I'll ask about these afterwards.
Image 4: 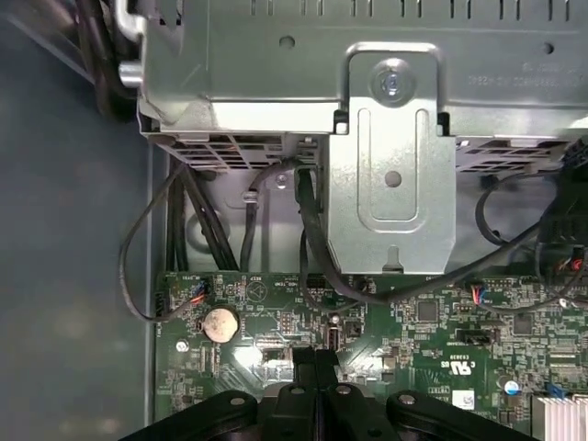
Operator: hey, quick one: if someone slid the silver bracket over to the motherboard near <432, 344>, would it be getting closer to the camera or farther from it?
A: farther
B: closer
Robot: A
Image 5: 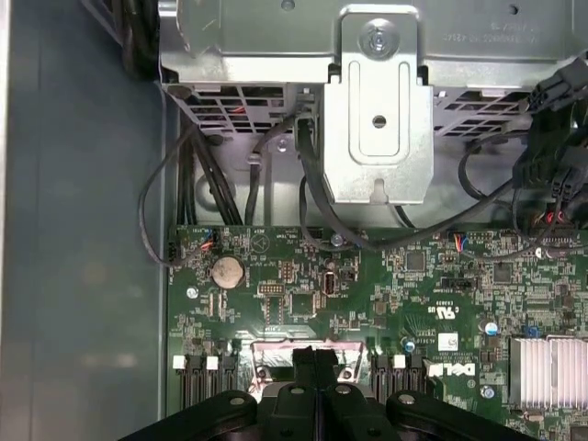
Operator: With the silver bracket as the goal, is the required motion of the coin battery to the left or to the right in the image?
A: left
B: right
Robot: B
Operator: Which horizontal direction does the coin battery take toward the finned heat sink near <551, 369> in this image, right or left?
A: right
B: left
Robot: A
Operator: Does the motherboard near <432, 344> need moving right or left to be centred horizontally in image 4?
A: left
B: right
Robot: A
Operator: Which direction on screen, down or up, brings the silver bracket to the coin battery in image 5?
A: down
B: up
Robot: A
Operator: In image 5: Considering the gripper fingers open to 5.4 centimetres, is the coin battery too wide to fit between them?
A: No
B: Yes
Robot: A
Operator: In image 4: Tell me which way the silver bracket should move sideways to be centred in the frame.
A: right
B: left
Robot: B
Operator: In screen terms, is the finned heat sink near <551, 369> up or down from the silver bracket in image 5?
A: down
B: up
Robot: A
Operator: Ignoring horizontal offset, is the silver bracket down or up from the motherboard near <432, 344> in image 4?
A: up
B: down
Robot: A
